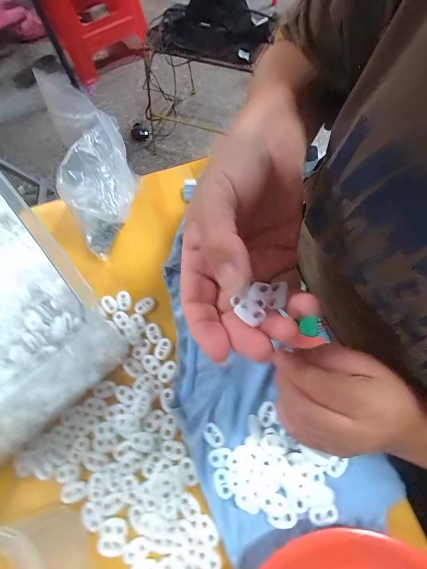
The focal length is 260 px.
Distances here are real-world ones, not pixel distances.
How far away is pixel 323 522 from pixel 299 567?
0.04 meters

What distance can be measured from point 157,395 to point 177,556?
0.12 meters

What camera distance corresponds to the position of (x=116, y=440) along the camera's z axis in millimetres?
244

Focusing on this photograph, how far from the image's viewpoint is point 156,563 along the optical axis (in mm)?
211

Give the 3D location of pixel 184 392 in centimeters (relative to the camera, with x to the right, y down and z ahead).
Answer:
(-2.8, 10.6, 25.8)

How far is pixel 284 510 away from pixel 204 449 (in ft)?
0.25

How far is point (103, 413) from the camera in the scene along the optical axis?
9.92 inches

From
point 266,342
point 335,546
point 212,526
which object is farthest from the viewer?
point 212,526

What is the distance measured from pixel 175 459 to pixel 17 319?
0.20 m

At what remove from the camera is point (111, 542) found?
0.22 meters

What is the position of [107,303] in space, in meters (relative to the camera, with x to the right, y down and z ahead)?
(-0.118, 0.021, 0.292)

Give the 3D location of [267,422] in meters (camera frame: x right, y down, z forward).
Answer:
(0.050, 0.127, 0.245)

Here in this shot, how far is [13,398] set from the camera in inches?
8.87

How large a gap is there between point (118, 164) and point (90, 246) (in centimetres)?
9.9

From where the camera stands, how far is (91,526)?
0.22m

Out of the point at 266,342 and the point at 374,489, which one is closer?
the point at 266,342

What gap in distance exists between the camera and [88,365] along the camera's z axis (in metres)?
0.26

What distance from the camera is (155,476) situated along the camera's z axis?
229mm

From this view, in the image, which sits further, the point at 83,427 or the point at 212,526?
the point at 83,427

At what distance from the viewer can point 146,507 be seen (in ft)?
0.73

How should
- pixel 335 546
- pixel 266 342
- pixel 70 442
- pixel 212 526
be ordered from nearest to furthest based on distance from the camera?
1. pixel 266 342
2. pixel 335 546
3. pixel 212 526
4. pixel 70 442

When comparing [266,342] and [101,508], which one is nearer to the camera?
[266,342]

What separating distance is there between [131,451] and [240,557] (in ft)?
0.39
